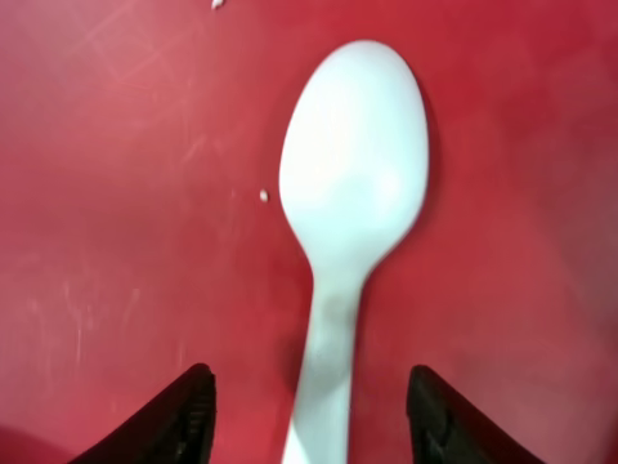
The distance between the lens and the smooth white spoon @ (353, 169) is 10cm.
As far as I can tell, the spot at pixel (282, 261) is 12cm from the camera.
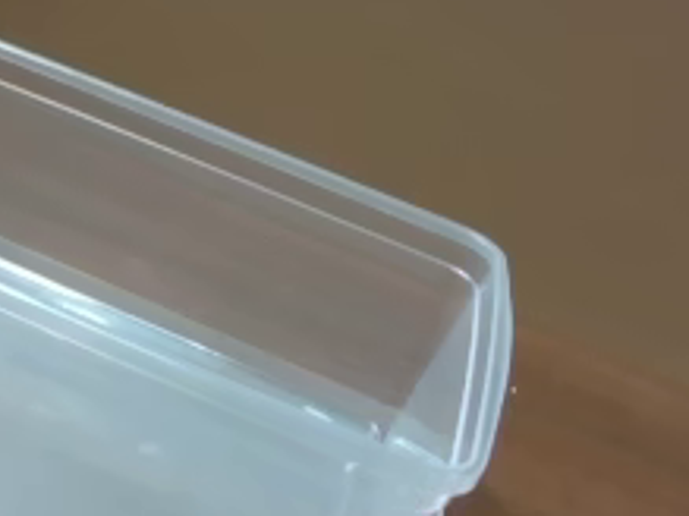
The distance between the lens and the spot at pixel (306, 300) is 46cm.
As far as I can tell, the spot at pixel (33, 102) is 45cm from the camera.
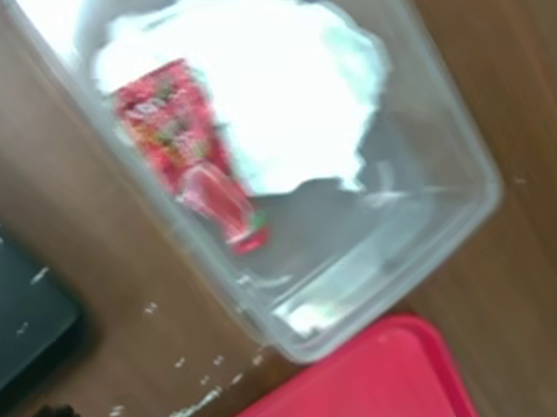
The distance between the lens and the black tray @ (17, 322) is 37cm.
As far as I can tell, the spot at pixel (253, 140) is 39cm from the camera.
